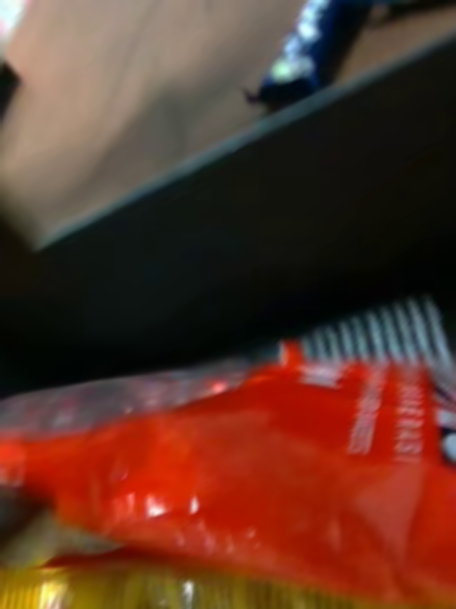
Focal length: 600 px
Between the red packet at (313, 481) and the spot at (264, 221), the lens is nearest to the red packet at (313, 481).
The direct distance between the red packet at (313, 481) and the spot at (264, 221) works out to 10 cm.
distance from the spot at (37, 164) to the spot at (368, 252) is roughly 31 cm
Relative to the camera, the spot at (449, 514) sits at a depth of 9 cm.
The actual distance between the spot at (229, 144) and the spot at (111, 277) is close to 6 cm.
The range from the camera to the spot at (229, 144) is 16 cm.
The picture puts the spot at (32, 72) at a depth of 55 cm.
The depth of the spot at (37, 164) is 42 cm.
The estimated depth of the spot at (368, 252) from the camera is 18 cm.
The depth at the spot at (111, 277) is 19 cm.
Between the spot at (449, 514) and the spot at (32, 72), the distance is 56 cm.
